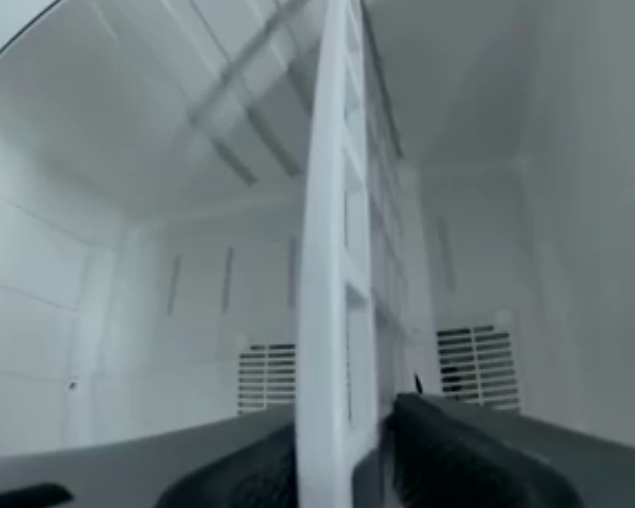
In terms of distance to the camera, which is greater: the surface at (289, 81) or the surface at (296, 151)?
the surface at (296, 151)
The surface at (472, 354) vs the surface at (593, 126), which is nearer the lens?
the surface at (593, 126)
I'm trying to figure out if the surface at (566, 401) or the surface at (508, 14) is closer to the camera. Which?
the surface at (508, 14)
